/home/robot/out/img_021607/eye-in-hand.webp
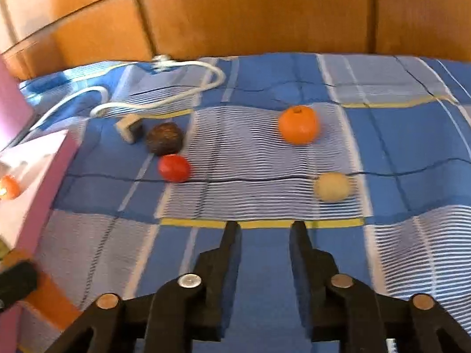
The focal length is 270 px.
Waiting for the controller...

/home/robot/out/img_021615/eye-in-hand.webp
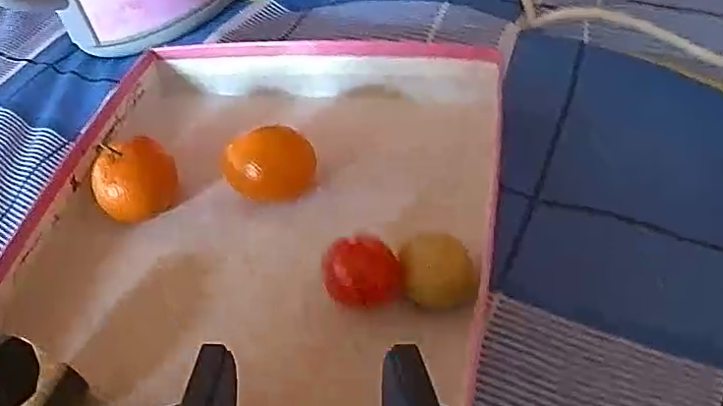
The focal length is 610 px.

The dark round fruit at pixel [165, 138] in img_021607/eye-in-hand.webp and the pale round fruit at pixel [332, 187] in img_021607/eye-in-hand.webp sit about 6.9 in from each other.
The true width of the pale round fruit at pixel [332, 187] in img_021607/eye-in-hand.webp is 0.9 in.
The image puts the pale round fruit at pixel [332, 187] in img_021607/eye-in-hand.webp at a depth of 8.1 in.
